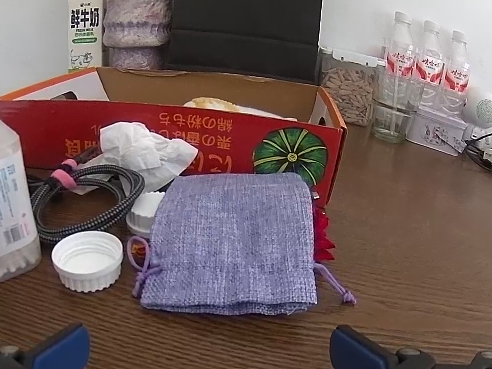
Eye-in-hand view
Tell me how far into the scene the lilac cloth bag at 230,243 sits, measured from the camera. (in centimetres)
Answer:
roughly 20.8 cm
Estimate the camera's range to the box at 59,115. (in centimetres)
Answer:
roughly 29.8 cm
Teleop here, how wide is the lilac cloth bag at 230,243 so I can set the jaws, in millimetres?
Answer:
roughly 91 mm
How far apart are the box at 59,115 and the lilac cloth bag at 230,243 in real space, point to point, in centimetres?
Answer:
roughly 20.5 cm
